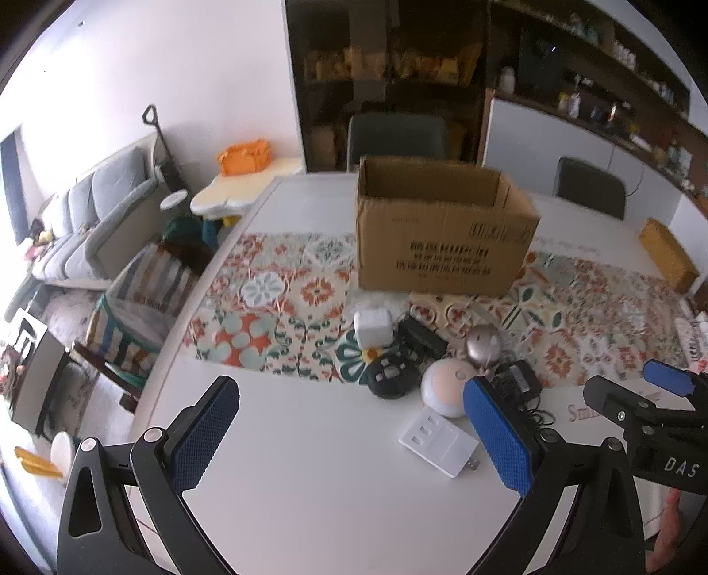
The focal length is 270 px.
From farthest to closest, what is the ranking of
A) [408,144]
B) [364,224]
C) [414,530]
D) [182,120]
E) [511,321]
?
[182,120] → [408,144] → [511,321] → [364,224] → [414,530]

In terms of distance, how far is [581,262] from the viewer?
43.0 cm

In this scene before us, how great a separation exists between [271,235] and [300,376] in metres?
0.313

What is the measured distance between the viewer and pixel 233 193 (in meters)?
1.229

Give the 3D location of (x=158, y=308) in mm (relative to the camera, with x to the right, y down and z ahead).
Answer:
(-376, 14, 436)

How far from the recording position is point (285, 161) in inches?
57.28

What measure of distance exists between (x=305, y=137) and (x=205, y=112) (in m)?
0.856

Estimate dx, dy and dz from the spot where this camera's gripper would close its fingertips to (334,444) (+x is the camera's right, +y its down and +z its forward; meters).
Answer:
(-0.018, 0.120, 0.134)

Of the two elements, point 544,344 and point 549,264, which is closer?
point 544,344

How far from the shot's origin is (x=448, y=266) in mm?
341

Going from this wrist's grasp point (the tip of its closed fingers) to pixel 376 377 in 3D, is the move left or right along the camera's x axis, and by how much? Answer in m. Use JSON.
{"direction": "right", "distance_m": 0.028}

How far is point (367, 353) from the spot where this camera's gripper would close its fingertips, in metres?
0.209

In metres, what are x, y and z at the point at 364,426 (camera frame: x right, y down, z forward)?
(0.014, 0.138, 0.276)

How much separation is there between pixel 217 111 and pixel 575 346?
6.515ft

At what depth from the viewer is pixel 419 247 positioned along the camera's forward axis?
32.3 centimetres

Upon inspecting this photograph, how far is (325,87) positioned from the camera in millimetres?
961

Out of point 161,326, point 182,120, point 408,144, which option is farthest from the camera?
point 182,120

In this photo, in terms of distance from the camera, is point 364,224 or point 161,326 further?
point 161,326

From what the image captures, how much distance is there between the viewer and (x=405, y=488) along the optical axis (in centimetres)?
22.7

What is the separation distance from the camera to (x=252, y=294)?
16.30 inches

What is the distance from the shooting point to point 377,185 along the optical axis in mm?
411

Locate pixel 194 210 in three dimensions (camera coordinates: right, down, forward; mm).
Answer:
(-816, -470, 1188)

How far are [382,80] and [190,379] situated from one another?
1279 millimetres

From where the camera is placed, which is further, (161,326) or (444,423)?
(161,326)

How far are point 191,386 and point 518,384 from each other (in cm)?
40.8

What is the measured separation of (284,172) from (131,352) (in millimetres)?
1261

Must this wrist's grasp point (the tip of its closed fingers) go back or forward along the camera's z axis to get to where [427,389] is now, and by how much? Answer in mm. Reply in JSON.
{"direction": "forward", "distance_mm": 143}
